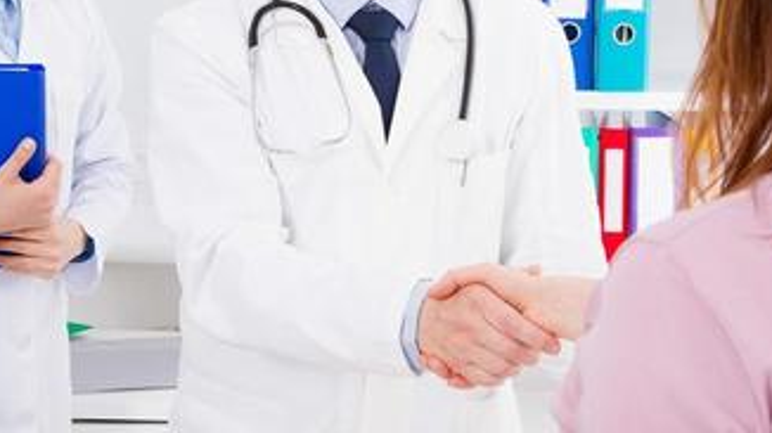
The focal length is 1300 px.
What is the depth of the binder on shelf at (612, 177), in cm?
221.5
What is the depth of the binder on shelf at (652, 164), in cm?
221.9
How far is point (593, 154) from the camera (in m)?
2.217
